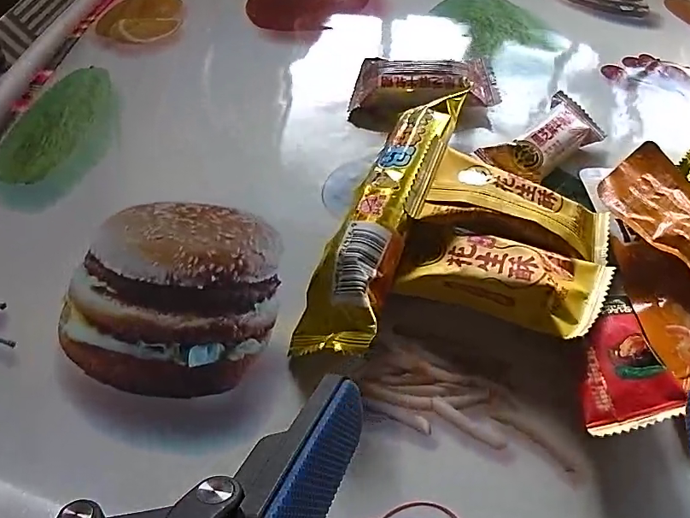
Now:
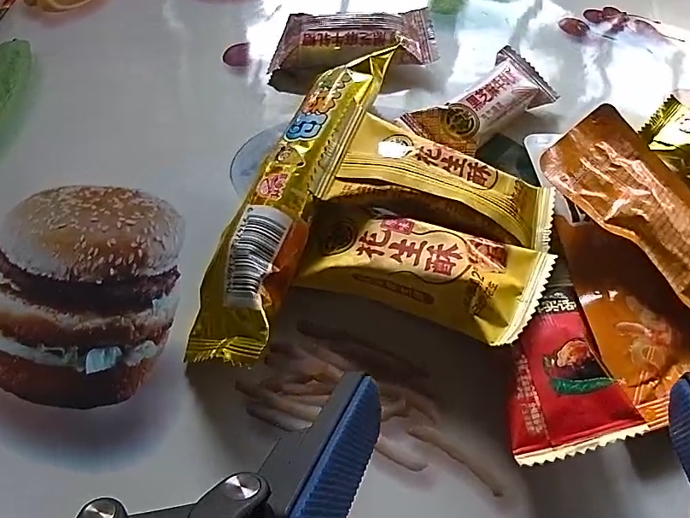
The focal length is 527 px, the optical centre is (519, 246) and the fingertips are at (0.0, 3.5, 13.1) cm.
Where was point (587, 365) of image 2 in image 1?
[644, 355]
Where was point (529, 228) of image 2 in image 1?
[589, 246]
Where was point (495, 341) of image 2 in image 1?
[568, 334]
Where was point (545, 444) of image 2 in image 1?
[612, 419]
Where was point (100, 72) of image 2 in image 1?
[182, 101]
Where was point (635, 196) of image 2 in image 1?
[677, 219]
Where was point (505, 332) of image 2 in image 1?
[576, 327]
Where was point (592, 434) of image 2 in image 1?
[651, 412]
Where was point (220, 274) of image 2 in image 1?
[328, 279]
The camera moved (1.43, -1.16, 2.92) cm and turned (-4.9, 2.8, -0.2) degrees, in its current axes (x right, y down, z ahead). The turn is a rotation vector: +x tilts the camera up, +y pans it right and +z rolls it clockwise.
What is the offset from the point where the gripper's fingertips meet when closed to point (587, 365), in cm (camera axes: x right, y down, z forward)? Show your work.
In image 1: (644, 355)
Lens distortion: small
Without the rotation = (644, 355) rotated by (4.9, -2.8, 0.2) degrees = (615, 308)
Parallax in y = 308 - 365 = -57 px
Pixels from centre = 308 - 246 = 62 px
Depth = (focal length * move down - pixels from centre * move ahead) / parallax = (527 * (-1.16) - 62 * 2.92) / (-57) = (-611.32 - 181.04) / (-57) = -792.36 / (-57) = 13.9 cm
Right of the camera = (x - centre x) * depth / focal length = (587 - 519) * 13.9 / 527 = 1.8 cm
Down from the camera = (y - centre y) * depth / focal length = (365 - 246) * 13.9 / 527 = 3.1 cm
Offset = (right, down, depth) - fingertips = (1.8, 3.1, 13.9) - (0.0, 3.5, 13.1) = (1.8, -0.4, 0.8) cm
Is that point where the fingertips would close? maybe
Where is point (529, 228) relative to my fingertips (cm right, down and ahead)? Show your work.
In image 1: (589, 246)
Lens distortion: small
Without the rotation = (589, 246) rotated by (4.9, -2.8, 0.2) degrees = (563, 201)
Parallax in x = 563 - 529 = 34 px
Pixels from centre = 563 - 519 = 44 px
Depth = (focal length * move right - pixels from centre * move ahead) / parallax = (527 * 1.43 - 44 * 2.92) / 34 = (753.61 - 128.48) / 34 = 625.13 / 34 = 18.4 cm
Right of the camera = (x - centre x) * depth / focal length = (529 - 519) * 18.4 / 527 = 0.3 cm
Down from the camera = (y - centre y) * depth / focal length = (228 - 246) * 18.4 / 527 = -0.6 cm
Offset = (right, down, depth) - fingertips = (0.3, -0.6, 18.4) - (0.0, 3.5, 13.1) = (0.3, -4.1, 5.3) cm
Is that point where the fingertips would close? no
